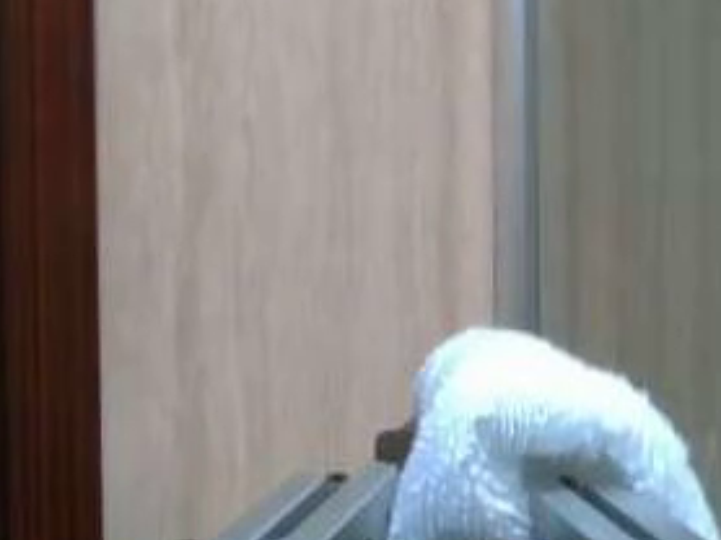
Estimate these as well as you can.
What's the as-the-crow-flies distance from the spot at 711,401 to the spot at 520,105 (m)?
0.314
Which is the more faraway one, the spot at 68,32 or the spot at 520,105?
spot at 520,105
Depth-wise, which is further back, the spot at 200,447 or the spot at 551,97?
spot at 551,97
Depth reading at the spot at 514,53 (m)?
0.947
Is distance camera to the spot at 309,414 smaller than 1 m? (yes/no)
yes
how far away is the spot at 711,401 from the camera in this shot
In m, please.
0.827
